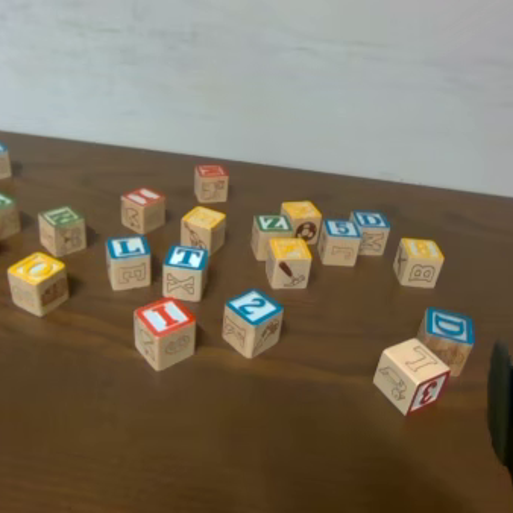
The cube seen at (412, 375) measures 4 cm across.
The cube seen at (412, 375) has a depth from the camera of 29 cm.
